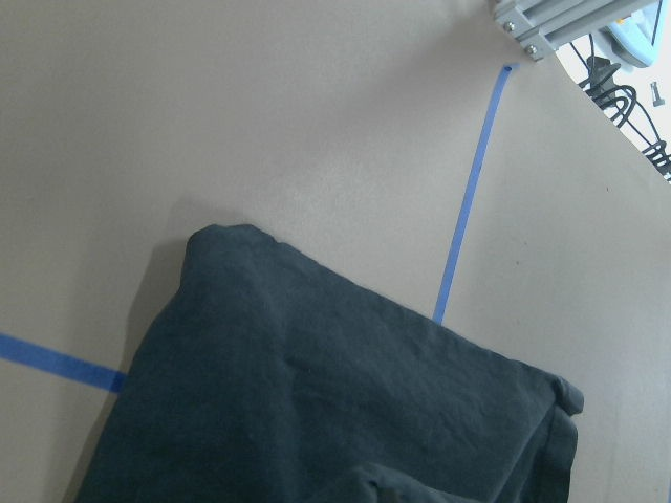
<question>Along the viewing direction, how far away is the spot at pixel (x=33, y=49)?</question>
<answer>Around 0.236 metres.</answer>
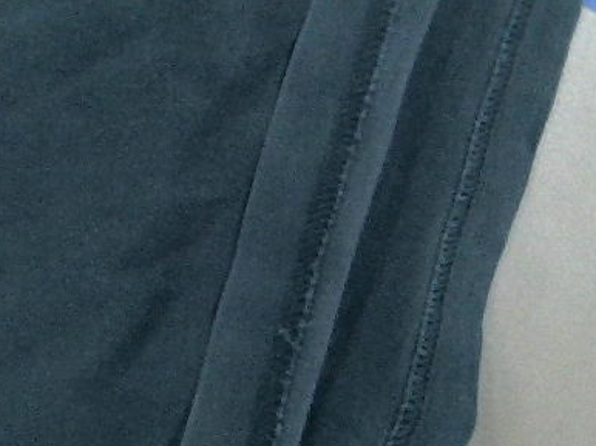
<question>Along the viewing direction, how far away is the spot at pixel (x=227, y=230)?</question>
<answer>Around 0.180 metres.</answer>
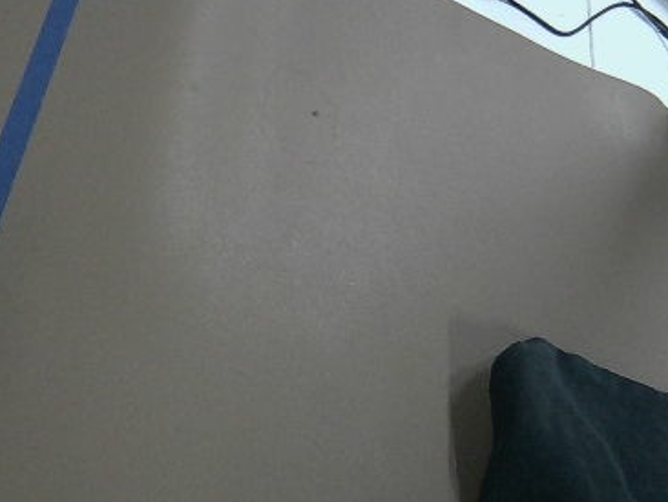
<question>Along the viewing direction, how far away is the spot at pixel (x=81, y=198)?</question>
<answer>Around 0.321 metres.</answer>
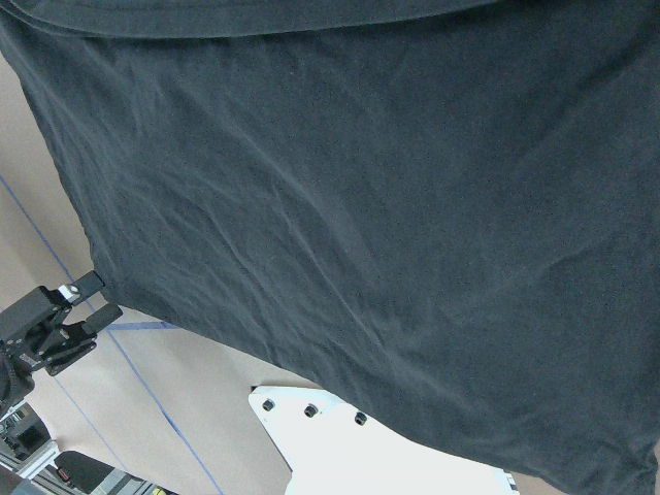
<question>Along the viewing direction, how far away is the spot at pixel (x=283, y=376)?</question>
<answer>Around 0.467 metres.</answer>
